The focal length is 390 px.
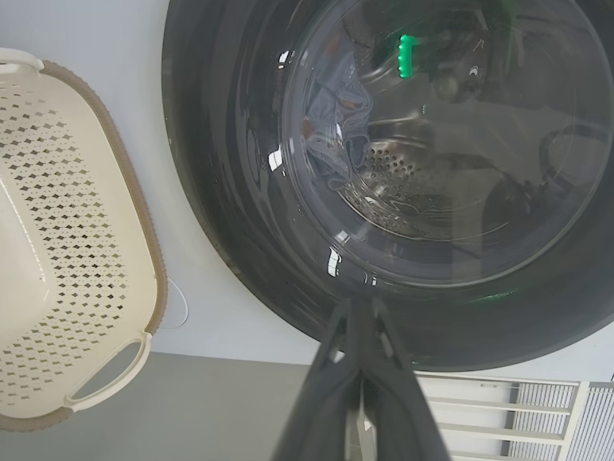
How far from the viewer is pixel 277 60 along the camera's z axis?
345mm

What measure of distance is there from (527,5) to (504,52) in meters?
0.038

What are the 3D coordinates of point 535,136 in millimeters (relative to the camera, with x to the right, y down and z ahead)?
(199, -83, 316)

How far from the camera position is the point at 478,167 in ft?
1.148

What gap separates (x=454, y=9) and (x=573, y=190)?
185 millimetres

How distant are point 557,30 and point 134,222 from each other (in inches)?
17.80

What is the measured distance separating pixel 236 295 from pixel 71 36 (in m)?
0.313

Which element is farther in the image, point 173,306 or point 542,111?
point 173,306

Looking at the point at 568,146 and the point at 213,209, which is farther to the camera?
the point at 213,209

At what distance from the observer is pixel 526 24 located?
0.288 metres

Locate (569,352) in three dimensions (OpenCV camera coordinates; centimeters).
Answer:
(28.9, 13.6, 38.6)

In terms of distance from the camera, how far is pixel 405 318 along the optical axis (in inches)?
15.19

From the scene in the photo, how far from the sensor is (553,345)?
0.342 metres

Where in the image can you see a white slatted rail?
(498, 439)

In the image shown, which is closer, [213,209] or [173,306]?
[213,209]

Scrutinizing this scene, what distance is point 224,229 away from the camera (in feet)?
1.295

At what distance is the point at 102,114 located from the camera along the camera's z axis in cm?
41.2

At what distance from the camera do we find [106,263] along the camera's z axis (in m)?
0.486
